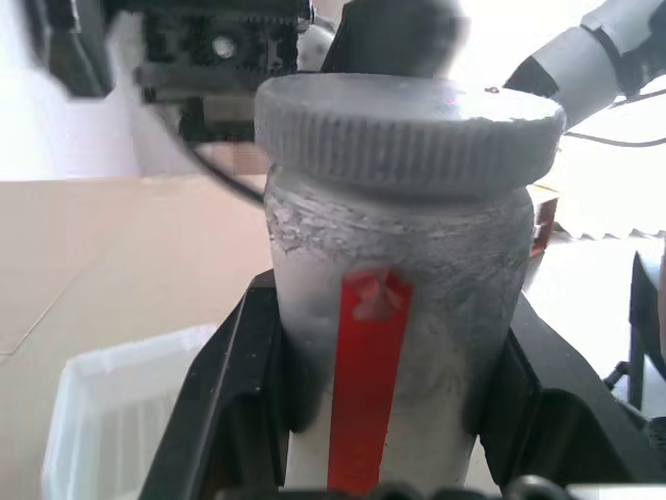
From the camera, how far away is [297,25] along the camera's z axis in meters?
0.117

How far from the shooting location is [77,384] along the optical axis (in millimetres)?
252

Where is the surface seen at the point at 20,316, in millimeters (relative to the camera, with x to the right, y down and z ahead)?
(-287, 59, 369)

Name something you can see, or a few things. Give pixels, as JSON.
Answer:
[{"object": "jar", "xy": [394, 313]}]

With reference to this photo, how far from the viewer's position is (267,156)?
0.199ft

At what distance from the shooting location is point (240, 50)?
118 millimetres

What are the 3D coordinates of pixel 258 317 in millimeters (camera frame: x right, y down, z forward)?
(-13, 11, 69)

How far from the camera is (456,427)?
7.0cm

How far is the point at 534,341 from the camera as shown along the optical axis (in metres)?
0.066

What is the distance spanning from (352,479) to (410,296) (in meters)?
0.038

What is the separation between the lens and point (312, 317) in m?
0.062

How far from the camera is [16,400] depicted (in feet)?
0.924

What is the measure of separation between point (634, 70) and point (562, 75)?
0.045m

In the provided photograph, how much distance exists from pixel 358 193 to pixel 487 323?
1.11 inches

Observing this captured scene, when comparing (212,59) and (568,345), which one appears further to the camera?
(212,59)

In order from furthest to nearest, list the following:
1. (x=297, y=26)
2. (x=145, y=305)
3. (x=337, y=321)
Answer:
(x=145, y=305) > (x=297, y=26) > (x=337, y=321)

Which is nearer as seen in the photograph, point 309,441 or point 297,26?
point 309,441

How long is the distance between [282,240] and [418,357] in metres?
0.027
